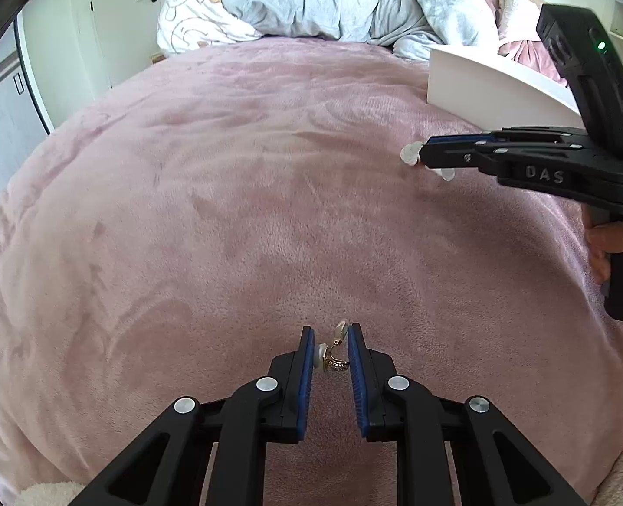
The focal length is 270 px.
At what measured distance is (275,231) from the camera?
0.590 ft

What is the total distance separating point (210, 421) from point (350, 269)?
119mm

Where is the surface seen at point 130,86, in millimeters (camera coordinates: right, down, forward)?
(-399, -368, 396)

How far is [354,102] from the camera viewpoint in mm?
314

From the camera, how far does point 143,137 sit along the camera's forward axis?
0.279 meters

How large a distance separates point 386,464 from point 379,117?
1.076ft

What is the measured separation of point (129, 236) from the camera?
0.592 feet

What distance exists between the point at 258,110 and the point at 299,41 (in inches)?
22.22

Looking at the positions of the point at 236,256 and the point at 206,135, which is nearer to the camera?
the point at 236,256

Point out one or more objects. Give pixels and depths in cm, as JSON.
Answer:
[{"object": "white clip", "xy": [329, 359], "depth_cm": 12.6}, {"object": "pink blanket", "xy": [237, 185], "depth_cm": 21.0}]

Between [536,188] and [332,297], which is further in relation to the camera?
[332,297]

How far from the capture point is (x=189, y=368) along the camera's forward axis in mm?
126

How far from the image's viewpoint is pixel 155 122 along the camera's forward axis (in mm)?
304

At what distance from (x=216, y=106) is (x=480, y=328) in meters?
0.405

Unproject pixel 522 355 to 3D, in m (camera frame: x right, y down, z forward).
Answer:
(0.126, 0.060, 0.114)

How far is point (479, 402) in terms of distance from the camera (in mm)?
59

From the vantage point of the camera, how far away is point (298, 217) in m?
0.187
